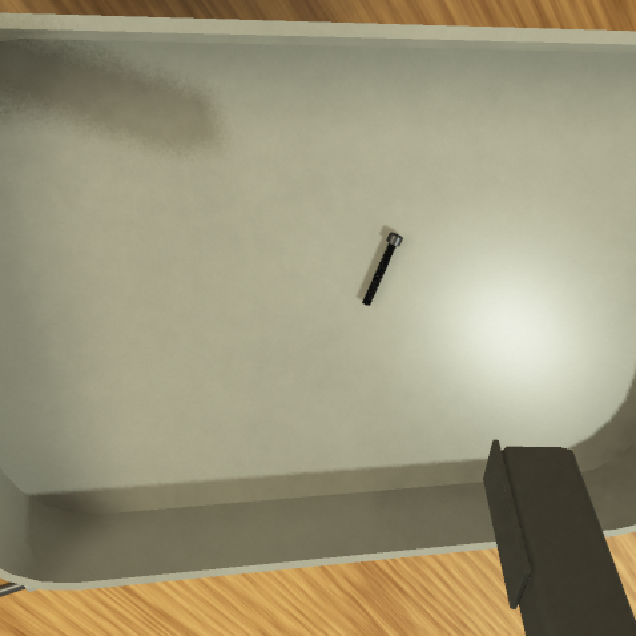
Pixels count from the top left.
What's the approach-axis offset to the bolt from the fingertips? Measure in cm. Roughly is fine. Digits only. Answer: 9
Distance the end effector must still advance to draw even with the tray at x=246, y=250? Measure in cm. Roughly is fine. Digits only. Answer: 8
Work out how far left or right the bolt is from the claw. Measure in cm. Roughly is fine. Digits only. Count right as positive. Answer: 3
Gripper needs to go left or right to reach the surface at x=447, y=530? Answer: right
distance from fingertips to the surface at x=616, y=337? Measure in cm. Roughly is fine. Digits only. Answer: 16
